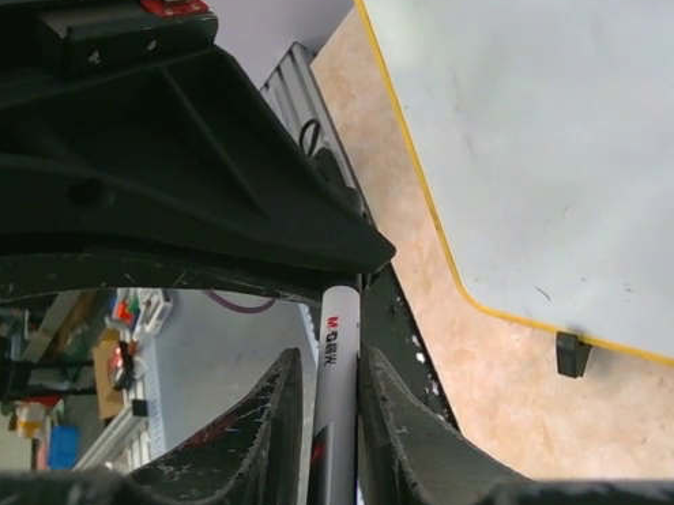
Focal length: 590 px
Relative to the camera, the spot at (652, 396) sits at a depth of 35.8cm.
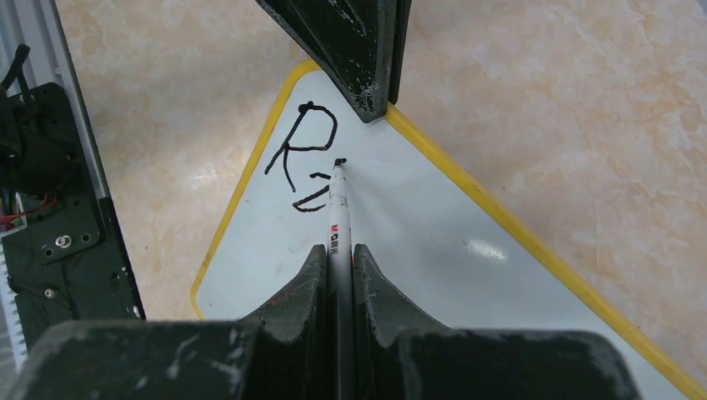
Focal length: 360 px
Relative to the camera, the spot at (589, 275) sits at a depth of 36.4cm.
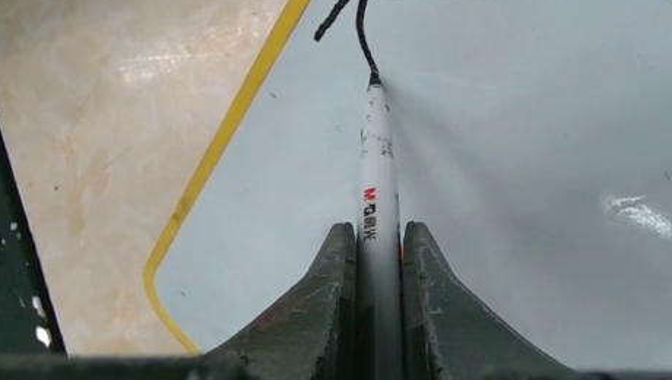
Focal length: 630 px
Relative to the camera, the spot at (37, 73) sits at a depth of 38.3cm.
